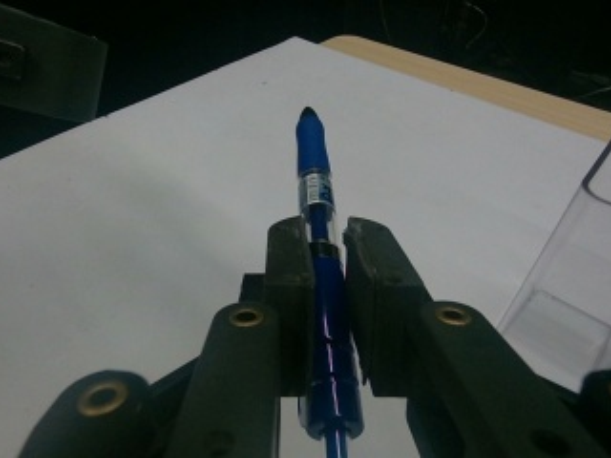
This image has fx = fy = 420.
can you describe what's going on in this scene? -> a dark gripper has its two jaws around a blue pen, which points away from the camera over a white surface. a clear plastic container is partly visible on the right, and there's a light wood-coloured edge at the back. the background beyond that is dark.
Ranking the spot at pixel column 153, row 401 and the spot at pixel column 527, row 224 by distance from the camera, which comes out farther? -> My answer is the spot at pixel column 527, row 224.
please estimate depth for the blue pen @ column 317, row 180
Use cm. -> Roughly 12.2 cm.
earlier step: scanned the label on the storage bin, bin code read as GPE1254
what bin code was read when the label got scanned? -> GPE1254
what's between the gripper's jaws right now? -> a blue pen
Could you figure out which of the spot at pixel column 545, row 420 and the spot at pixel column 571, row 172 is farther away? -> The farther one is the spot at pixel column 571, row 172.
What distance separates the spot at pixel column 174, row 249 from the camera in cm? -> Estimated at 24.7 cm.
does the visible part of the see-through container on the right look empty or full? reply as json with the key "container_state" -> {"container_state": "empty"}
